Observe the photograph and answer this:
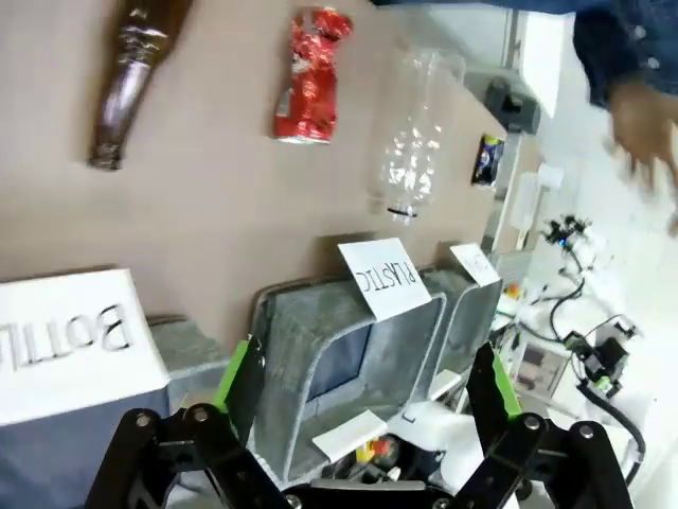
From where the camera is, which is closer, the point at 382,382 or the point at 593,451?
the point at 593,451

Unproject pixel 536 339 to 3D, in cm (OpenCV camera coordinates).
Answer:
(144.3, 58.2, 251.7)

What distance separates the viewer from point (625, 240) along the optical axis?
2.67 metres

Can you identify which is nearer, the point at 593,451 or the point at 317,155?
the point at 593,451

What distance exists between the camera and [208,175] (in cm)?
31.3

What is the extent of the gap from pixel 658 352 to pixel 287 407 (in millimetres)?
3641

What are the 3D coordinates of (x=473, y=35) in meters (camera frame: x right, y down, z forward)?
(0.836, -1.400, 2.016)

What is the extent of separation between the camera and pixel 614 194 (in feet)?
8.88

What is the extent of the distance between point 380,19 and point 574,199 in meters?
3.26

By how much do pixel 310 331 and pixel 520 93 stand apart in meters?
3.46

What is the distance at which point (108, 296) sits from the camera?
24.1 centimetres

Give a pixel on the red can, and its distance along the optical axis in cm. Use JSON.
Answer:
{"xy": [309, 80], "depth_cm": 31.6}

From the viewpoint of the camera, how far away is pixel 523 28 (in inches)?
33.62

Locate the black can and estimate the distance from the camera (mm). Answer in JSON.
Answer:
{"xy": [487, 159], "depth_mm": 741}

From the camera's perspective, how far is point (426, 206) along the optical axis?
0.64m

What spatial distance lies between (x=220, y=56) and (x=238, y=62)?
0.02 m

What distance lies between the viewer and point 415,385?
59.9 centimetres

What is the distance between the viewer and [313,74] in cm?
31.5
